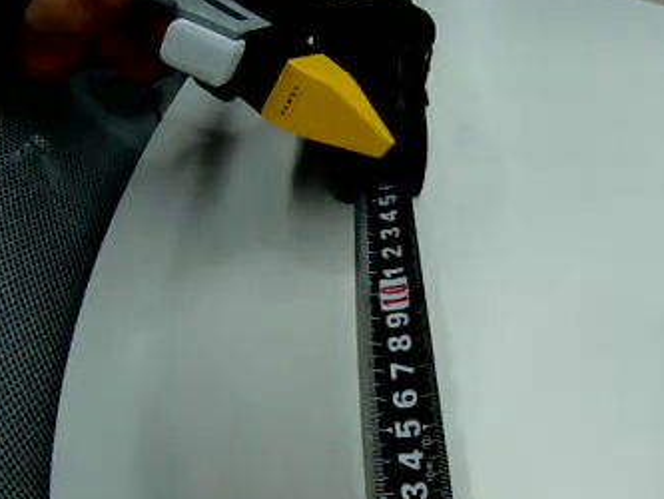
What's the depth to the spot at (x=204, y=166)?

It's about 24.0 cm away.

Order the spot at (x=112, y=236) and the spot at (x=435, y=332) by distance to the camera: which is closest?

The spot at (x=435, y=332), it seems.

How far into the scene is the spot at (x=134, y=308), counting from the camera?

Roughly 19.0 cm.

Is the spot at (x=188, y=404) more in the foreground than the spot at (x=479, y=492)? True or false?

false

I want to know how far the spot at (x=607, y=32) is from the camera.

Approximately 26.2 cm.

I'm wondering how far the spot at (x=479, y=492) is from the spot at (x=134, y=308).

17.1 cm or so.

